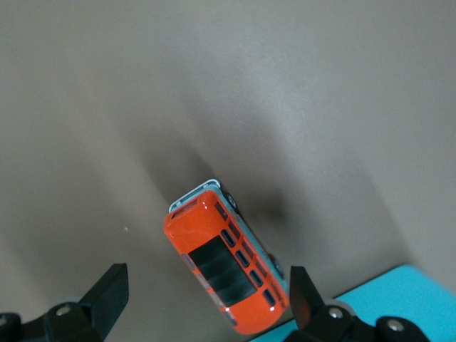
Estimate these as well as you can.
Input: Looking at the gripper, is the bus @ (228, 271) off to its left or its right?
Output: right
